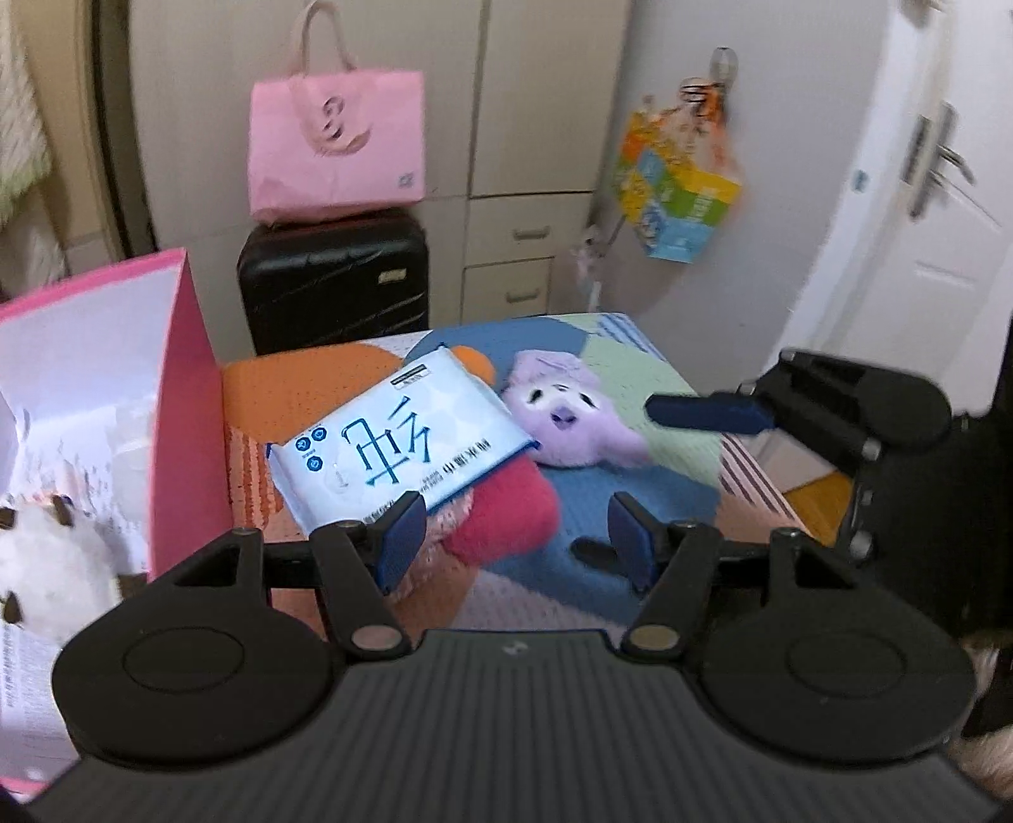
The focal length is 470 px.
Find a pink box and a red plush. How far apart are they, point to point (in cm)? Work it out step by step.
Pink box: at (111, 378), depth ≈ 24.6 cm
Red plush: at (515, 509), depth ≈ 22.8 cm
Difference across the image ≈ 29.5 cm
Depth difference = 24.6 - 22.8 = 1.8 cm
Distance = sqrt(difference across the image^2 + depth difference^2) = sqrt(29.5^2 + 1.8^2) = 29.6 cm
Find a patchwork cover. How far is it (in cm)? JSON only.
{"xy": [704, 478], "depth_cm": 29.8}
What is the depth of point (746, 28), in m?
0.572
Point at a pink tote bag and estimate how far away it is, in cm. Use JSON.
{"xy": [335, 144], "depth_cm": 69.3}
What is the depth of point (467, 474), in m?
0.226
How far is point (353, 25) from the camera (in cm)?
63.6
